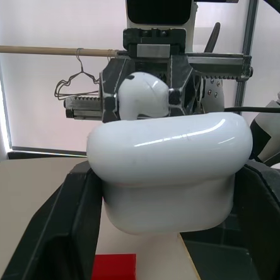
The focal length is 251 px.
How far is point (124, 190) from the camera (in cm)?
8.7
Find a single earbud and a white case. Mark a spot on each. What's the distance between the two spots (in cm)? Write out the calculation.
Single earbud: pixel (142, 96), depth ≈ 10.3 cm
White case: pixel (170, 170), depth ≈ 7.6 cm
Offset in the image plane ≈ 3.0 cm
Depth offset = 10.3 - 7.6 = 2.7 cm
Total distance = sqrt(offset in the image plane^2 + depth offset^2) = sqrt(3.0^2 + 2.7^2) = 4.0 cm
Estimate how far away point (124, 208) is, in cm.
9.1
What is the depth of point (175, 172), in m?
0.077
